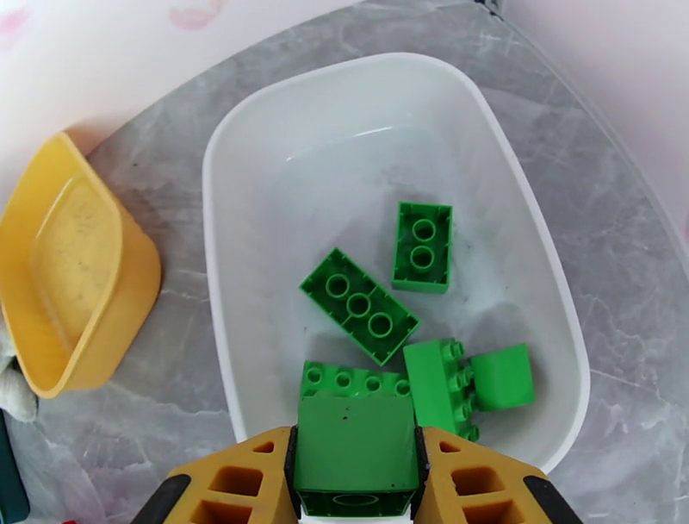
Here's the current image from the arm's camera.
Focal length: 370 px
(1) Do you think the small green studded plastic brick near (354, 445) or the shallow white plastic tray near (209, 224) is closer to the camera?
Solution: the small green studded plastic brick
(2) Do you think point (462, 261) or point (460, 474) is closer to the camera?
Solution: point (460, 474)
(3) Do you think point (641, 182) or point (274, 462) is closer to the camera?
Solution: point (274, 462)
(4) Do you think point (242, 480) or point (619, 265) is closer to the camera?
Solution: point (242, 480)
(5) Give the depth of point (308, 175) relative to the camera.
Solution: around 24.5 cm
